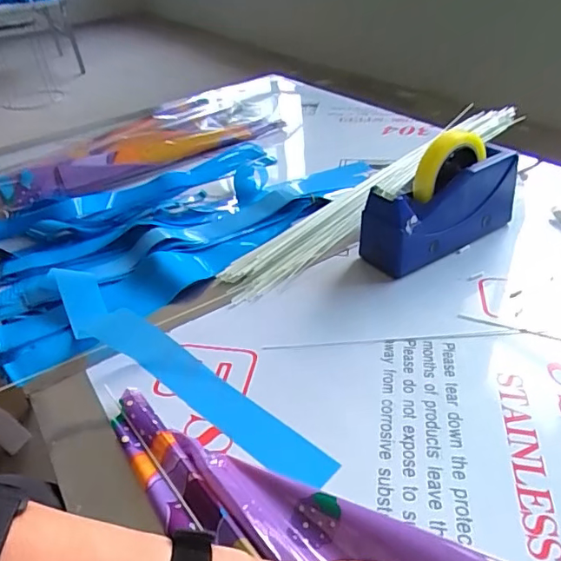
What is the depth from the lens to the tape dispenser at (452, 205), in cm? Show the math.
Opposite edges: (359, 246), (518, 165)
Actual span parallel to the image plane: about 21.6 cm
Span in the image = sqrt((518 - 359)^2 + (246 - 165)^2) = 178 px
Focal length: about 520 px
Distance = focal length * actual span / span in the image = 520 * 21.6 / 178 = 63.1 cm
